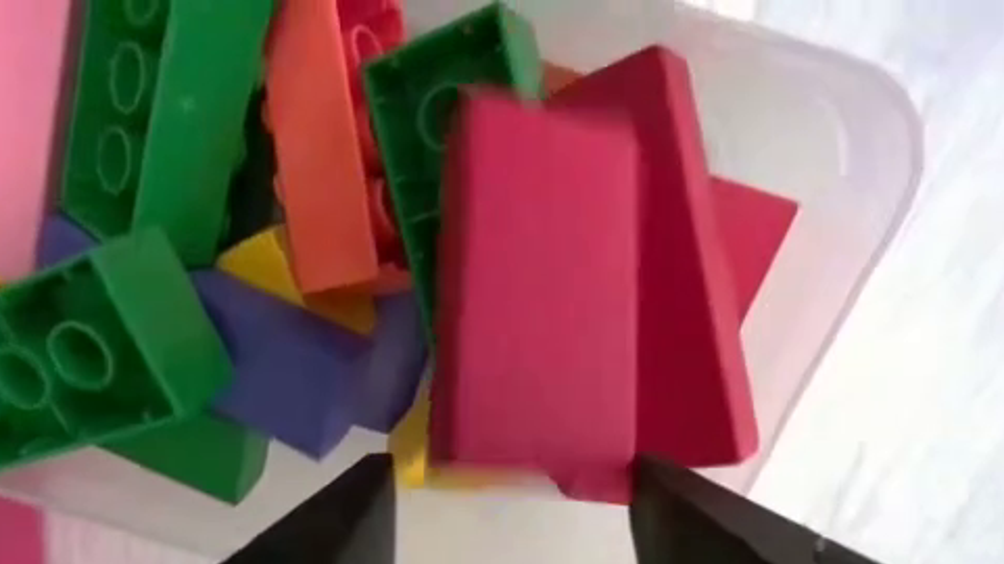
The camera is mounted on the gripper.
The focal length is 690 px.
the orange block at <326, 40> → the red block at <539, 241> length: 2.3 inches.
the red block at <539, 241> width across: 1.2 inches.
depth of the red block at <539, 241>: 4.1 inches.
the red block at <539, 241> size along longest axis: 2.1 inches.
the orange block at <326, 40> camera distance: 4.9 inches.
